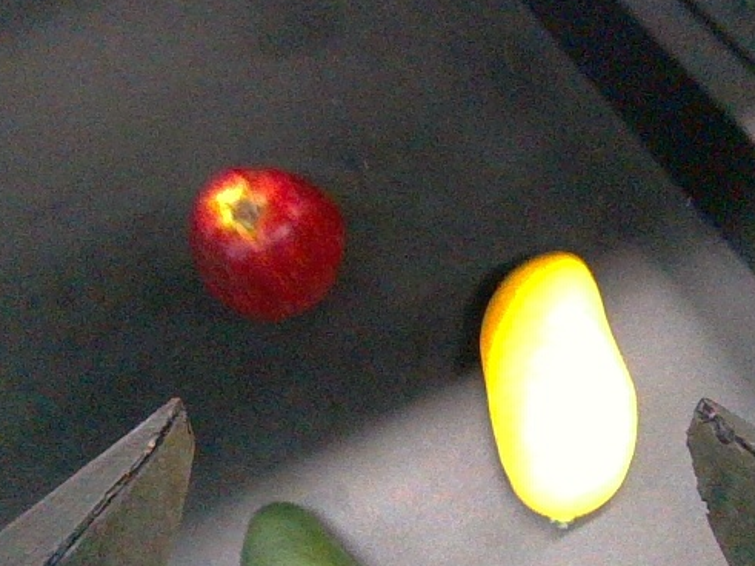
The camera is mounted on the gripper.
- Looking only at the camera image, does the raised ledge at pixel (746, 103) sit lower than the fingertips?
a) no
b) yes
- a
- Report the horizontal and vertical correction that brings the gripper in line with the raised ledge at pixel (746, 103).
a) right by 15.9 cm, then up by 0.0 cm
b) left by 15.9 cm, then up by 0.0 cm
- a
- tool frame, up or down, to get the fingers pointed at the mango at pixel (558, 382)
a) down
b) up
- a
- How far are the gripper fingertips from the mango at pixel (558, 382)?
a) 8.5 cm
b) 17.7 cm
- b
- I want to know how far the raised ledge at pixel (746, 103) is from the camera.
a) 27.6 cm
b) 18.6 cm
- a
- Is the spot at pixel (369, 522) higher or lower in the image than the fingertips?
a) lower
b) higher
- a
